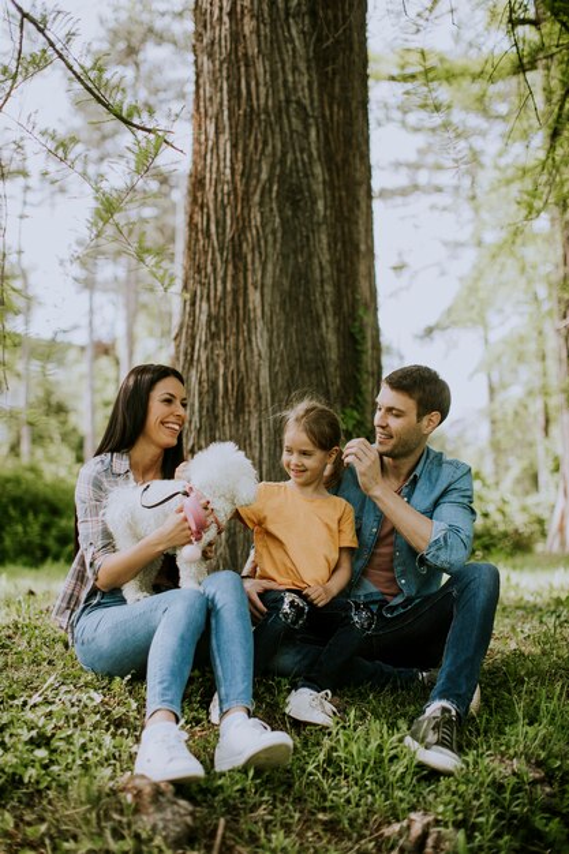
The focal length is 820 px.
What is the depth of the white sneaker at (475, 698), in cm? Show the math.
Opposite edges: (479, 684), (470, 715)
True span parallel to the image plane ≈ 13.5 cm
Span in pixels = √((479 - 470)² + (715 - 684)²) = 32 px
Depth = focal length · true span / span in pixels = 820 · 13.5 / 32 = 345.9 cm
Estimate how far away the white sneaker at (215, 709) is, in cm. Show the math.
Opposite edges: (215, 692), (215, 726)
True span parallel to the image plane ≈ 13.4 cm
Span in pixels = 726 - 692 = 34 px
Depth = focal length · true span / span in pixels = 820 · 13.4 / 34 = 323.2 cm
